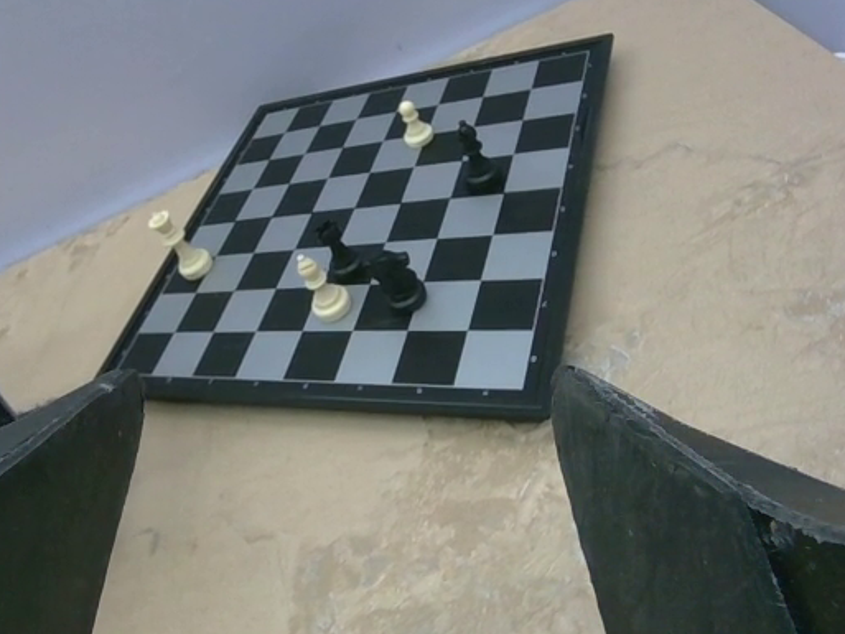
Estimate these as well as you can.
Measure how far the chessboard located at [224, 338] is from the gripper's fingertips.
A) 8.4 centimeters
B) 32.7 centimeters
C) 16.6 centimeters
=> B
